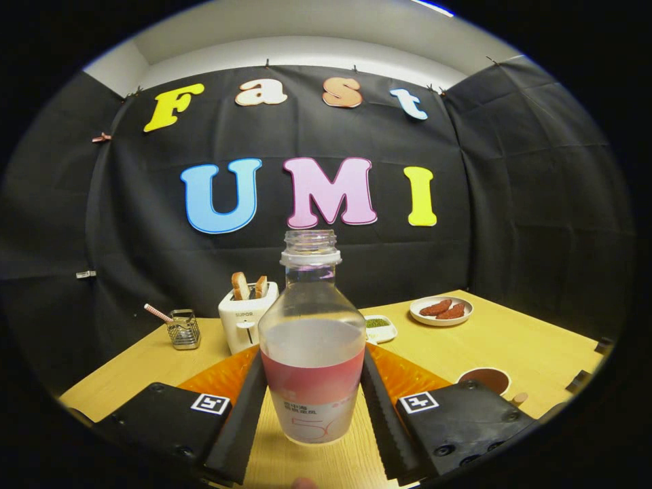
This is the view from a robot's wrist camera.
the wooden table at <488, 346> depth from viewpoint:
351 millimeters
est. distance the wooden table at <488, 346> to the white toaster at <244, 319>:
535 millimeters
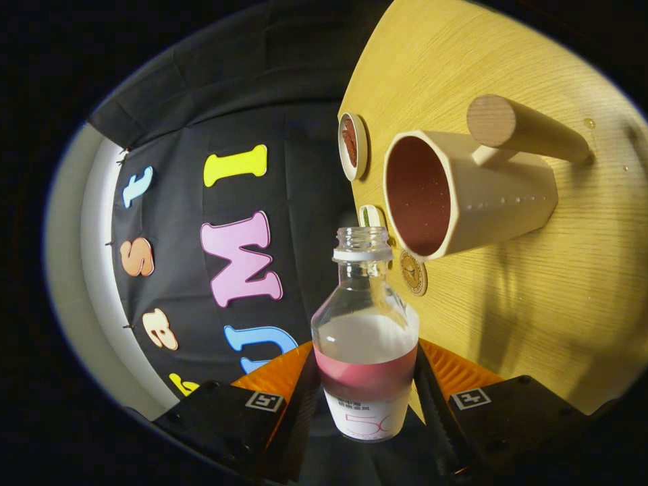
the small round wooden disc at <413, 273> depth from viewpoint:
376 millimeters
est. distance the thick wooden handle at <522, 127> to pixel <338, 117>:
906 millimeters
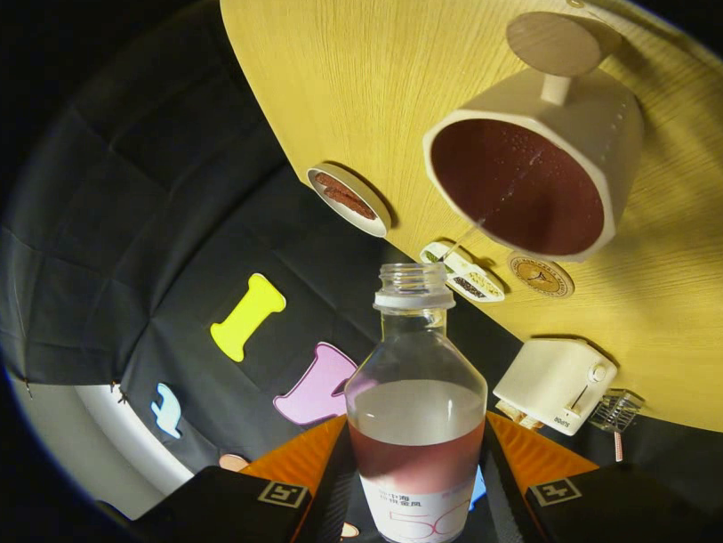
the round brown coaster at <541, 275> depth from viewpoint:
337 millimeters
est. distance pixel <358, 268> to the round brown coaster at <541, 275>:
506 millimeters
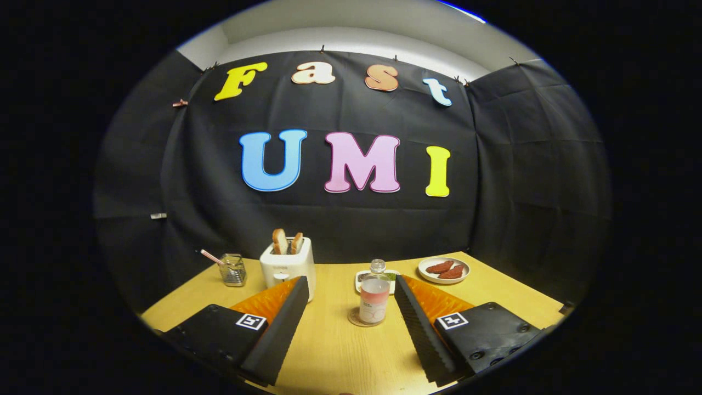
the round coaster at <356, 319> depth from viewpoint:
339 millimeters
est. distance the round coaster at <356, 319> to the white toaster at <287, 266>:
217 millimeters
